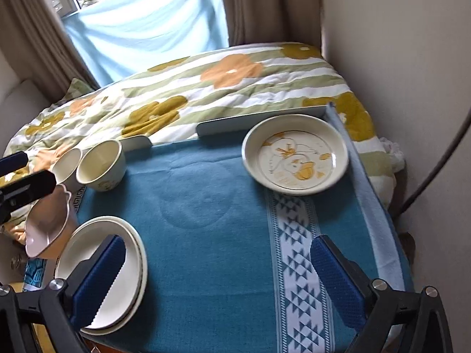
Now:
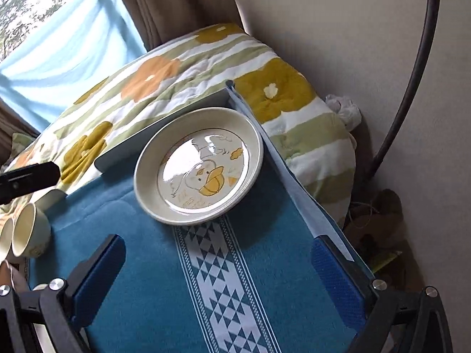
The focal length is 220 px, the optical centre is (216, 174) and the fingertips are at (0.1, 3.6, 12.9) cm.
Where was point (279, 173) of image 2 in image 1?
[354, 180]
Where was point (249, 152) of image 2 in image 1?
[336, 159]
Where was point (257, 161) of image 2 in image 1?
[342, 167]
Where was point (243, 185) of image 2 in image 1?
[328, 180]
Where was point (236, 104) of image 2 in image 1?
[331, 121]
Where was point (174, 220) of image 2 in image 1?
[273, 188]
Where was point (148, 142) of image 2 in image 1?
[255, 126]
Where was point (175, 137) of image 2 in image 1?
[277, 129]
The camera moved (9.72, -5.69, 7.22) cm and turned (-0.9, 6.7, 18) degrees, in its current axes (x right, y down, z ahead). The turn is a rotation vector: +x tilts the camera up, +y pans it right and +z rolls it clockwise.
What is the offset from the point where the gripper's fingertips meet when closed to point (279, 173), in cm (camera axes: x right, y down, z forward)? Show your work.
In image 1: (354, 180)
Lens distortion: too large to triangulate
Estimated depth ≈ 24.7 cm
Right of the camera = (x - centre x) · depth / focal length = (279 - 216) · 24.7 / 220 = 7.1 cm
Down from the camera = (y - centre y) · depth / focal length = (173 - 174) · 24.7 / 220 = -0.1 cm
From the fingertips = (right, down, depth) - fingertips = (7.1, -0.1, 24.7) - (0.1, 3.6, 12.9) = (7.0, -3.7, 11.8) cm
Would closing now pinch that exact spot? no
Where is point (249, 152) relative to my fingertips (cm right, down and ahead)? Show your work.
In image 1: (336, 159)
Lens distortion: too large to triangulate
Estimated depth ≈ 27.1 cm
Right of the camera = (x - centre x) · depth / focal length = (249 - 216) · 27.1 / 220 = 4.1 cm
Down from the camera = (y - centre y) · depth / focal length = (152 - 174) · 27.1 / 220 = -2.7 cm
From the fingertips = (right, down, depth) - fingertips = (4.1, -2.7, 27.1) - (0.1, 3.6, 12.9) = (4.0, -6.3, 14.2) cm
Would closing now pinch that exact spot? no
